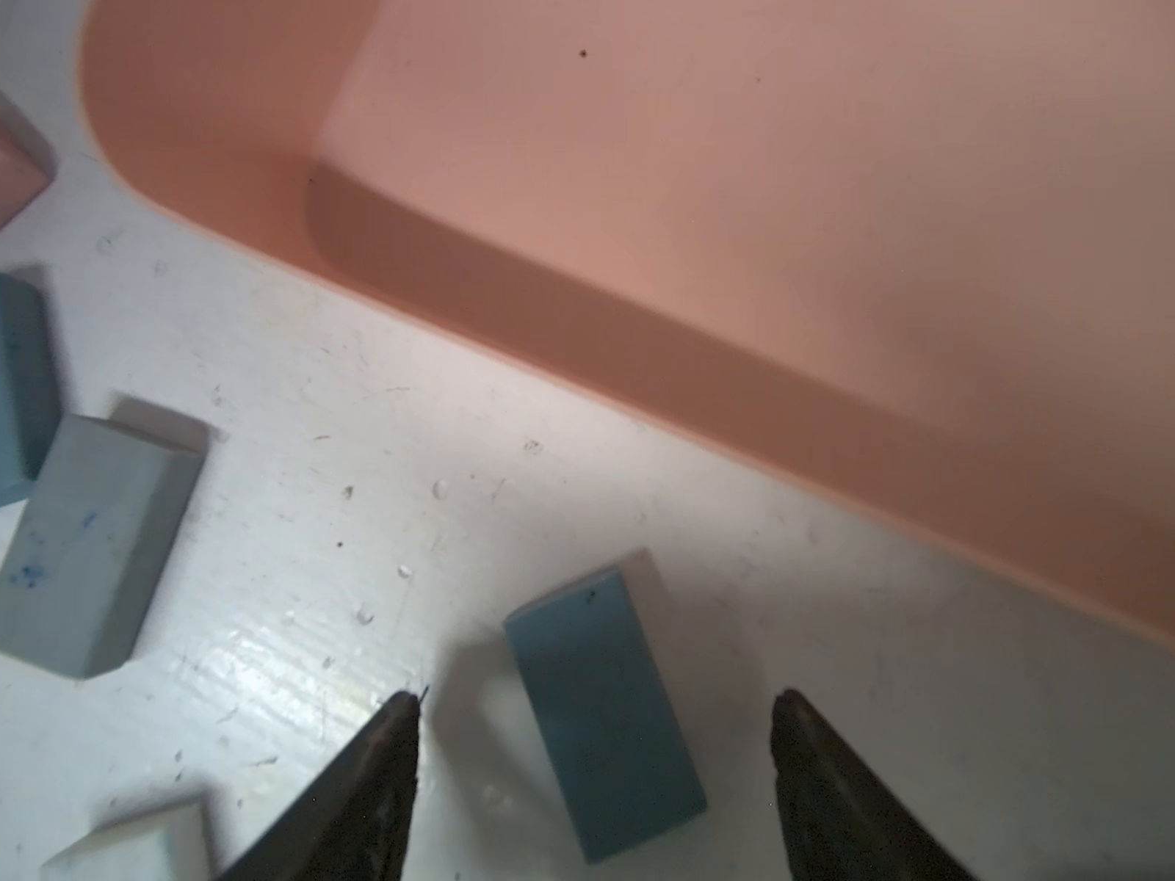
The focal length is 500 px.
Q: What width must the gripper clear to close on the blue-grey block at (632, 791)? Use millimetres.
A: about 25 mm
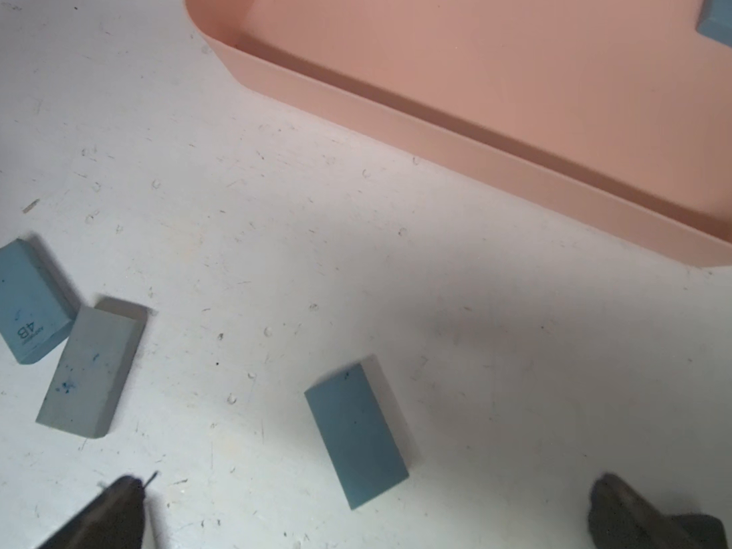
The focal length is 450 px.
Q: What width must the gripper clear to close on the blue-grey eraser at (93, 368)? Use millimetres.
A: about 27 mm
